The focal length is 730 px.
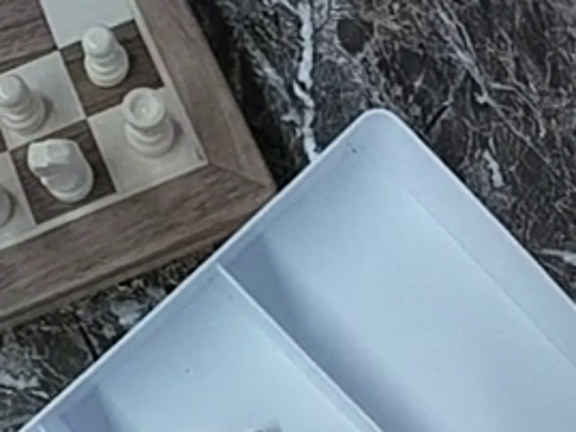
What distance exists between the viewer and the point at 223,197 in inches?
10.01

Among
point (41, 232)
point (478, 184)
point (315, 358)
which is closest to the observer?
point (41, 232)

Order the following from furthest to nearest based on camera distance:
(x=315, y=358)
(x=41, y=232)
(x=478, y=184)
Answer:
(x=478, y=184)
(x=315, y=358)
(x=41, y=232)

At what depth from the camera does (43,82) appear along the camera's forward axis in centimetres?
25.4

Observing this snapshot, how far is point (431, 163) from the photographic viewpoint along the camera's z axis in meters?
0.255

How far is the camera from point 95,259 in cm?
24.5

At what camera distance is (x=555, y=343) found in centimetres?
28.0

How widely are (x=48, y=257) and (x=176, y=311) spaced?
0.050m

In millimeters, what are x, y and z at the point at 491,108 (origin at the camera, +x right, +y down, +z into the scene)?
(87, -45, 301)

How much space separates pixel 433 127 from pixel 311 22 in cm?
6.7

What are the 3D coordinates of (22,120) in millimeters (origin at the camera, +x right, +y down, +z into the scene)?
(-92, -33, 243)

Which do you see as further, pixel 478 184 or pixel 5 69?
pixel 478 184

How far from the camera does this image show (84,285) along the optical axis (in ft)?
0.800

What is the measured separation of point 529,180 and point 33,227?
0.198 metres

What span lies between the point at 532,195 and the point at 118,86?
0.172m

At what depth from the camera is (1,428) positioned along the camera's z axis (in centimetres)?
25.1

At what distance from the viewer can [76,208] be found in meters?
0.247

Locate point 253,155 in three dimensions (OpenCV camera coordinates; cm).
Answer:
(-1.2, -2.2, 25.9)

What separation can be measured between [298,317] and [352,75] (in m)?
0.101

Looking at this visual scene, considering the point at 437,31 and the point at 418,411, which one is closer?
the point at 418,411

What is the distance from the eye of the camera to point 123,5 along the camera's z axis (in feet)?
0.864

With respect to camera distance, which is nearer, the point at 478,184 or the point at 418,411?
the point at 418,411

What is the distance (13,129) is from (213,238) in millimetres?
81
